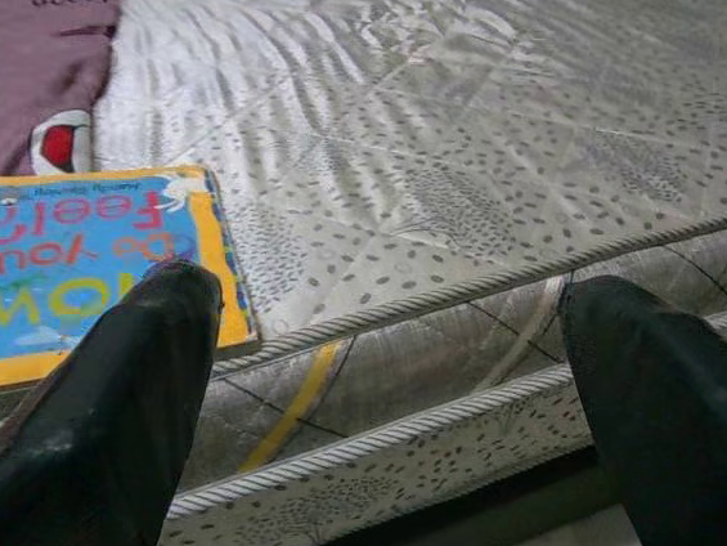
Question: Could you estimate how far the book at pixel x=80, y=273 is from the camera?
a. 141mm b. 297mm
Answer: b.

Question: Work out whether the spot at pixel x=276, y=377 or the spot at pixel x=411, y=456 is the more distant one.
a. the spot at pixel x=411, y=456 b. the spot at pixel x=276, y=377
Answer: a.

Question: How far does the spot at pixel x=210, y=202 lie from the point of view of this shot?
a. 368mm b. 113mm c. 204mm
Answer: a.

